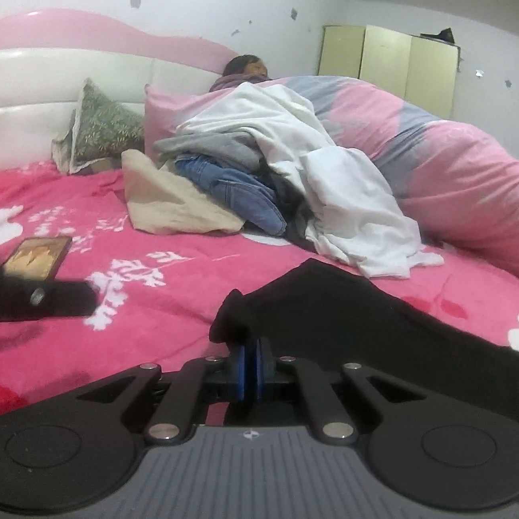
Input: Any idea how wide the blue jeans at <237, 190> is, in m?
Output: 0.061
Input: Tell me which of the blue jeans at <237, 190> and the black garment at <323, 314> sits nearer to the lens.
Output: black garment
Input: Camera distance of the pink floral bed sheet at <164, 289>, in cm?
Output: 28.0
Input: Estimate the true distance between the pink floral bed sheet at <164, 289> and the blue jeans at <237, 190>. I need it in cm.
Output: 23.1
